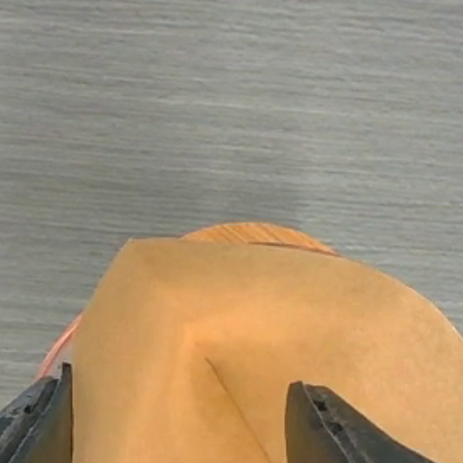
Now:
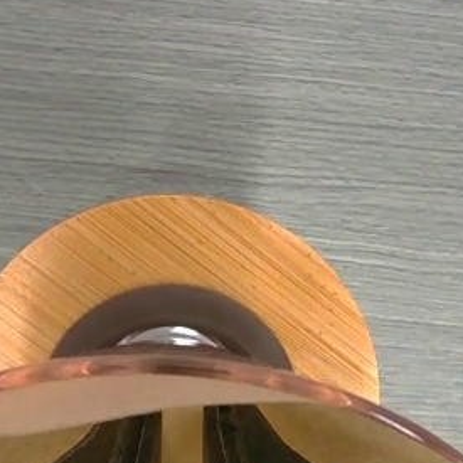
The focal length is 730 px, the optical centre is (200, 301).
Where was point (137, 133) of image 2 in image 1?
[203, 213]
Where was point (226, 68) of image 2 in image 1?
[271, 163]
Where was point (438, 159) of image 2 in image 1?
[437, 228]
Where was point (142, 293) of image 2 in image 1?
moved
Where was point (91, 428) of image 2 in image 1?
moved
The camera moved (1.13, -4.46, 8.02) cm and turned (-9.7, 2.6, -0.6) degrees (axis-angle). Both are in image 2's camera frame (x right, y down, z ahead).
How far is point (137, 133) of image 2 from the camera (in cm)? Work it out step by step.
Same point in image 1: (203, 213)
Lens distortion: small
Without the rotation = (203, 213) rotated by (9.7, -2.6, 0.6) degrees = (171, 83)
Disparity in y = 83 - 133 = -50 px
Pixels from centre = 83 - 301 = -218 px
Depth = (focal length * move down - pixels from centre * move ahead) / disparity = (730 * (-4.46) - (-218) * 8.02) / (-50) = (-3255.8 - (-1748.36)) / (-50) = -1507.44 / (-50) = 30.1 cm
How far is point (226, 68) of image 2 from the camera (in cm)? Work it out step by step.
Same point in image 1: (271, 163)
Lens distortion: small
Without the rotation = (271, 163) rotated by (9.7, -2.6, 0.6) degrees = (242, 31)
Disparity in y = 31 - 68 = -37 px
Pixels from centre = 31 - 301 = -270 px
Depth = (focal length * move down - pixels from centre * move ahead) / disparity = (730 * (-4.46) - (-270) * 8.02) / (-37) = (-3255.8 - (-2165.4)) / (-37) = -1090.4 / (-37) = 29.5 cm
